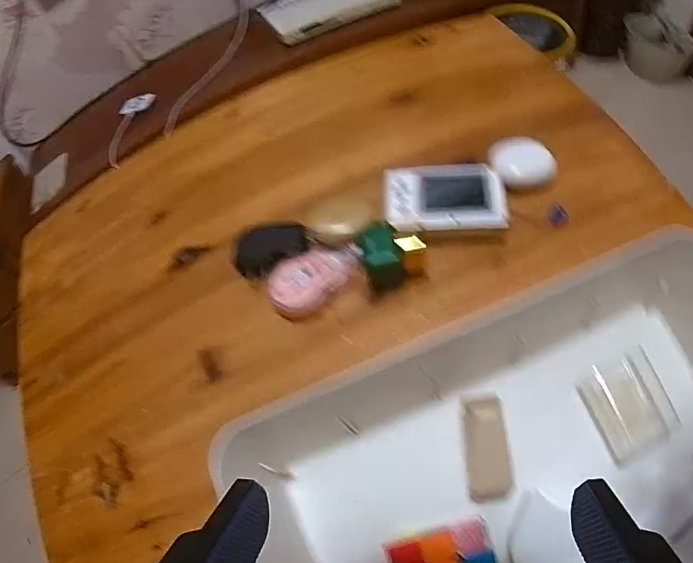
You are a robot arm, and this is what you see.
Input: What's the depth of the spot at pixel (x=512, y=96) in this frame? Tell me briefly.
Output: Maybe 0.408 m.
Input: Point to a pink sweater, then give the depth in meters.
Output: There isn't a pink sweater in this view.
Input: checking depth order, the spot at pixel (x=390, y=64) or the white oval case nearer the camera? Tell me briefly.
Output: Closer: the white oval case
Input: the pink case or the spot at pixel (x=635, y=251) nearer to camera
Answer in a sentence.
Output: That would be the spot at pixel (x=635, y=251).
